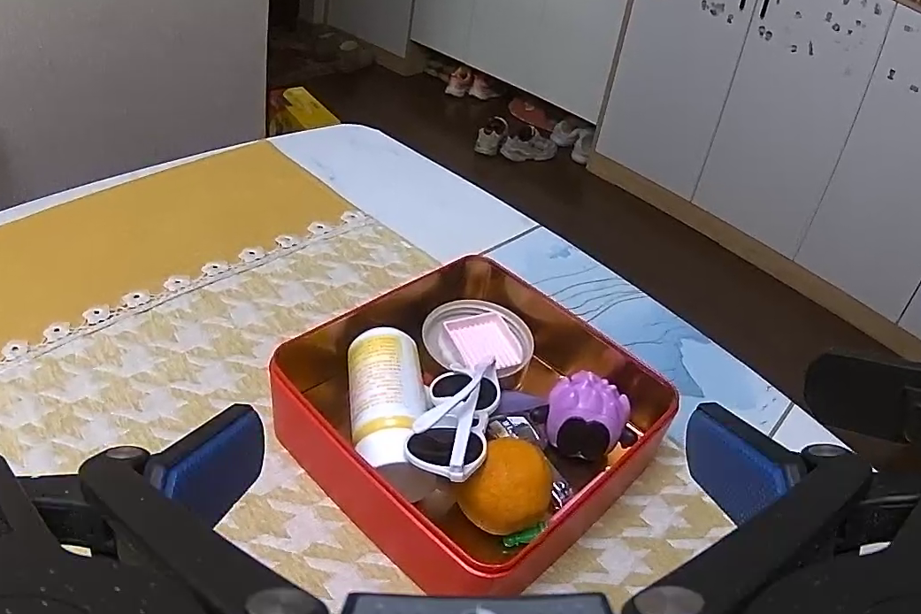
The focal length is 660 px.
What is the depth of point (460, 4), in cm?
250.9
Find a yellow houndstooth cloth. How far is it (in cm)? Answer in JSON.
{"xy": [42, 397], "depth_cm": 36.3}
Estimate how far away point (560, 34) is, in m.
2.25
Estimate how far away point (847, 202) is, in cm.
174.0
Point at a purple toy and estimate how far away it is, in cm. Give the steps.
Position in the image: (586, 410)
Edges: (562, 456), (604, 378)
Size in the image = sqrt((604 - 562)**2 + (456 - 378)**2) = 89 px
True size ~ 5.4 cm
Depth = focal length * true size / size in the image = 660 * 5.4 / 89 = 40.0 cm
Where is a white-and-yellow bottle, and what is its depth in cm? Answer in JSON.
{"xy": [378, 384], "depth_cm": 37.3}
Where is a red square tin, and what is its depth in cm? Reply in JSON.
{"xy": [342, 486], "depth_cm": 33.7}
